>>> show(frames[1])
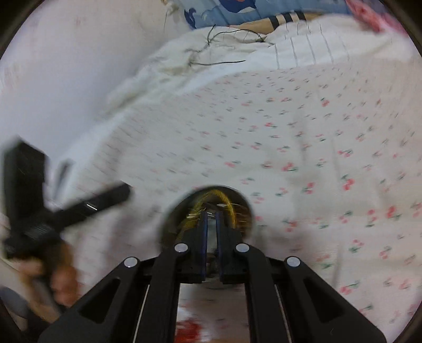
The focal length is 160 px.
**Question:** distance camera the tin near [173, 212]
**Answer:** 16.3 centimetres

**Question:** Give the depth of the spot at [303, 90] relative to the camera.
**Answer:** 22.9 centimetres

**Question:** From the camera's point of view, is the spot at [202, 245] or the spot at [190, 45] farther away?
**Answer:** the spot at [190, 45]

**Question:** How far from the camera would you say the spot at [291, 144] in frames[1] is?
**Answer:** 19.5 centimetres

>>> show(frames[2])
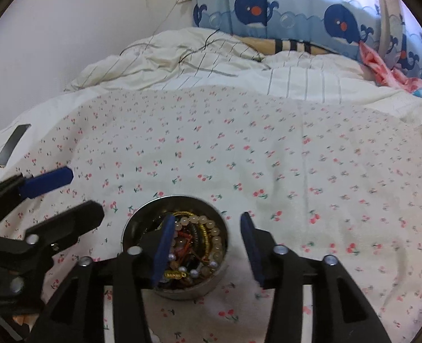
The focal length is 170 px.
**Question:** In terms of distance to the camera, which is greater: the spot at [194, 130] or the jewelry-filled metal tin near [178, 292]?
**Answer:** the spot at [194, 130]

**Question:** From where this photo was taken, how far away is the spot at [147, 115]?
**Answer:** 39.6 centimetres

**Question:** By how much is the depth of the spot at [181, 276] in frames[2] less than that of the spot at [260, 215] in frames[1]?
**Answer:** 4.9 centimetres

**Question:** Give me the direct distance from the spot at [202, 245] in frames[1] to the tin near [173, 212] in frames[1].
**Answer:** 9.1 centimetres

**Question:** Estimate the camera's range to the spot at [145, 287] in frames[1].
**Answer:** 6.0 centimetres

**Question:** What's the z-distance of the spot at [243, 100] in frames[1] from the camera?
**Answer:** 30.2 centimetres

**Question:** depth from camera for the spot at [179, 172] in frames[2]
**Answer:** 25.0 centimetres

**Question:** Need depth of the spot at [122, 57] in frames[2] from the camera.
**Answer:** 52.6 centimetres

